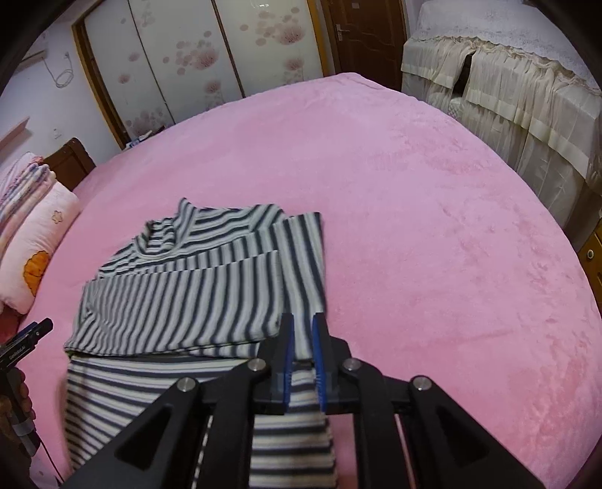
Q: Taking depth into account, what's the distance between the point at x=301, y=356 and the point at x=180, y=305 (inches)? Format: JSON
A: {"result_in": 6.3}
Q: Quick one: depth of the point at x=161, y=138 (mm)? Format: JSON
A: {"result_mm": 982}
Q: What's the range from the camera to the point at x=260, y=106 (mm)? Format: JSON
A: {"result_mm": 795}
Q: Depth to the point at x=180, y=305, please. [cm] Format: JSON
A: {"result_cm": 24.3}
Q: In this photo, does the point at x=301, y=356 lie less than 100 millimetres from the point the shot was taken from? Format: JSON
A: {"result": false}
